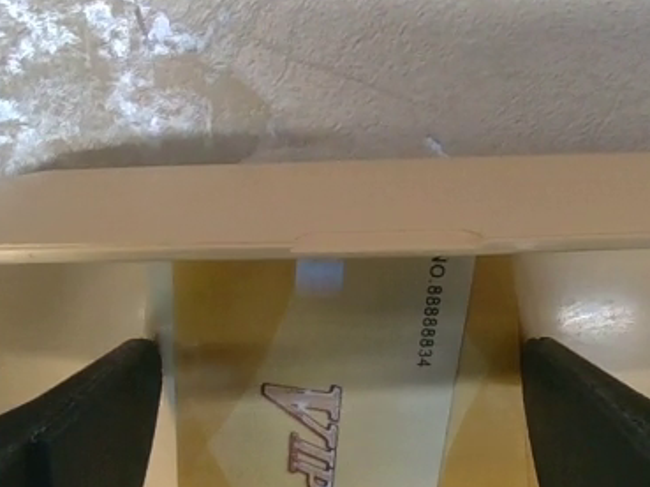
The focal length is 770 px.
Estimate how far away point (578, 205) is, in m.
0.108
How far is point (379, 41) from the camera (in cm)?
13.1
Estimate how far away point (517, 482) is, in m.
0.155
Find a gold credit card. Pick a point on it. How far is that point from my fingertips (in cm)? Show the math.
Where the fingertips would meet: at (339, 353), depth: about 15.0 cm
Gold credit card: at (314, 346), depth: about 13.7 cm
Ahead = object depth - fingertip depth = 13.7 - 15.0 = -1.3 cm
Right of the fingertips: about -0.4 cm
Down from the fingertips: about -0.2 cm
Distance = sqrt(ahead^2 + right^2 + down^2) = sqrt((-1.3)^2 + (-0.4)^2 + (-0.2)^2) = 1.4 cm
